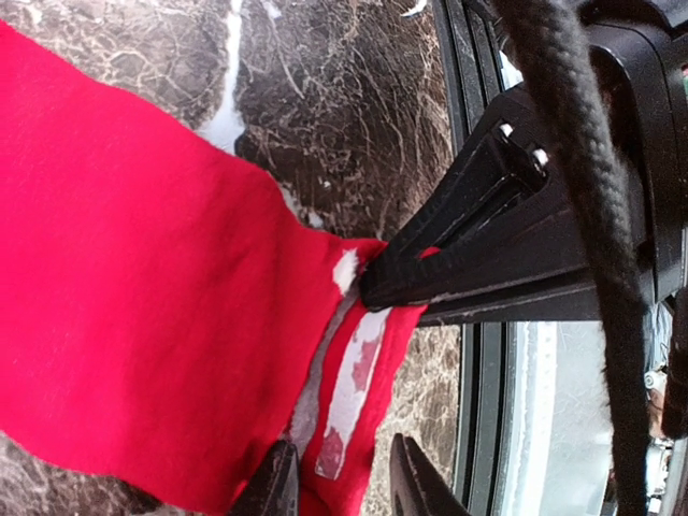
Q1. So how far away from us is the spot at pixel [404, 300] in this picture? No need to be exact.
A1. 98 mm

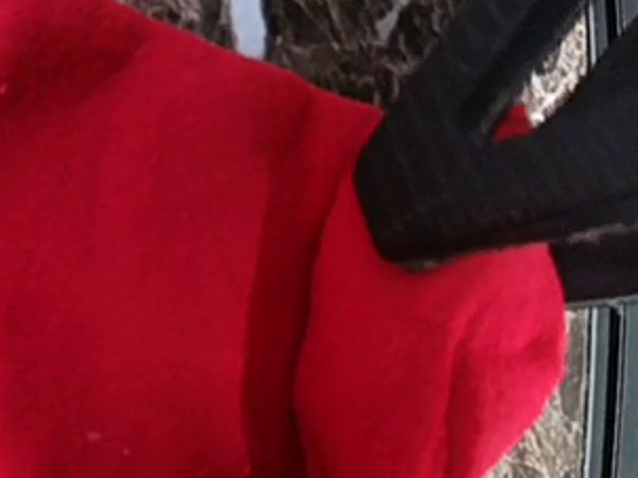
Q2. So how far away from us is the spot at pixel [142, 308] in this picture? No need to be exact.
A2. 78 mm

